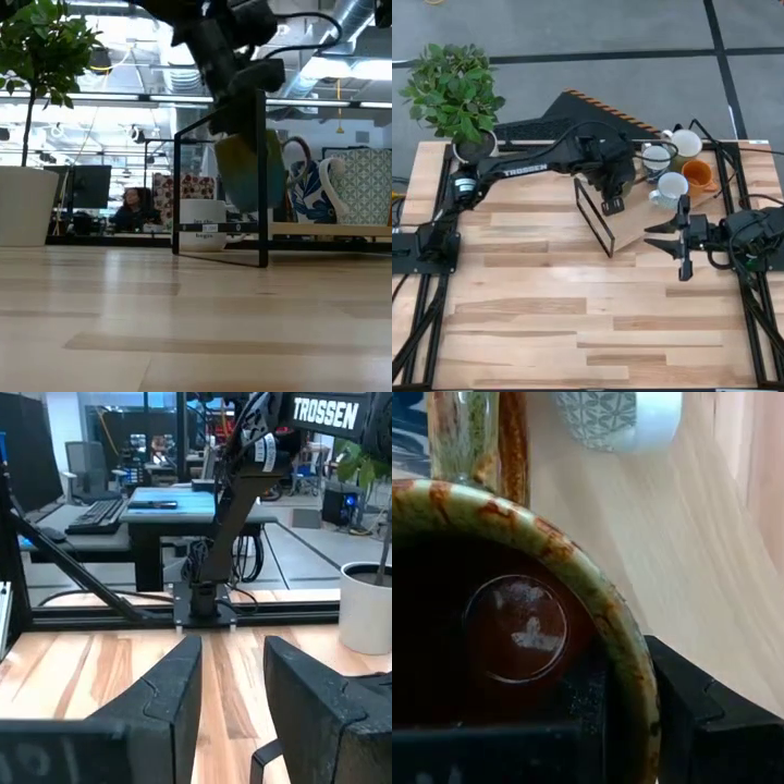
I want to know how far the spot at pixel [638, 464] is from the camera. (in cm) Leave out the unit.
18.8
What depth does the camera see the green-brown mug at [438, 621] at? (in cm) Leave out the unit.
13.4
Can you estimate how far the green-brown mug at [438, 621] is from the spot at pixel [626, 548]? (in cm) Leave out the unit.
9.6
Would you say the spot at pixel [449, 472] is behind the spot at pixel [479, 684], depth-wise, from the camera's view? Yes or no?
No.
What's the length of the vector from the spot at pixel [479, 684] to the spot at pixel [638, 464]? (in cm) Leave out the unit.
13.4
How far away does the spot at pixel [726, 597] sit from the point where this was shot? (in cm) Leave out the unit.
18.0
